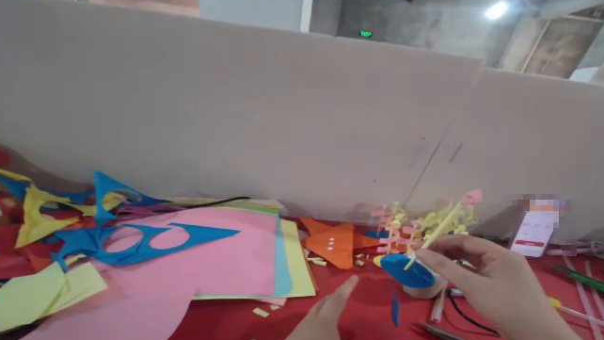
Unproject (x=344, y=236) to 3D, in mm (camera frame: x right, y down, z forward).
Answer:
(82, 167, 533)

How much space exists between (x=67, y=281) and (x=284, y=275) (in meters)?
0.264

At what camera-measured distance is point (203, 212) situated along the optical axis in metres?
0.530

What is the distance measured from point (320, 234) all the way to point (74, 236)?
0.385m

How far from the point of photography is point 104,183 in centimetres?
49.6

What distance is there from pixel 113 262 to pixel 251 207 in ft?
0.791

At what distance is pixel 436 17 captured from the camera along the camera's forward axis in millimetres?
6410

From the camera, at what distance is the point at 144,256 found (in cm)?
41.0

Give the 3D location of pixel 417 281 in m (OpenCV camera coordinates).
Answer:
(0.102, 0.129, 0.229)

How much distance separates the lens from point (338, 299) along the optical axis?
27.4cm

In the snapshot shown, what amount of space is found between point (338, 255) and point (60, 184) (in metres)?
0.552

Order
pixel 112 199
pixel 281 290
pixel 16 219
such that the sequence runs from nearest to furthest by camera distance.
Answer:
1. pixel 281 290
2. pixel 16 219
3. pixel 112 199

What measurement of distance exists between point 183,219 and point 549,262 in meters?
0.714

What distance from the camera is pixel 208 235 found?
1.508 feet

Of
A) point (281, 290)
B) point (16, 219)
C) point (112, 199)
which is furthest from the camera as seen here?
point (112, 199)

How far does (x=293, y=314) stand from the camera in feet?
1.150

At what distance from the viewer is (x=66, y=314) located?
314 mm

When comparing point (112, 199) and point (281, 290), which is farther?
point (112, 199)

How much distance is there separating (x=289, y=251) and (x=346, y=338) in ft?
0.682

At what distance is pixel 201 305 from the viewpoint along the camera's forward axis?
34.0 cm

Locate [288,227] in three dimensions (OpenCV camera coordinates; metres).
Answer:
(-0.024, 0.144, 0.542)
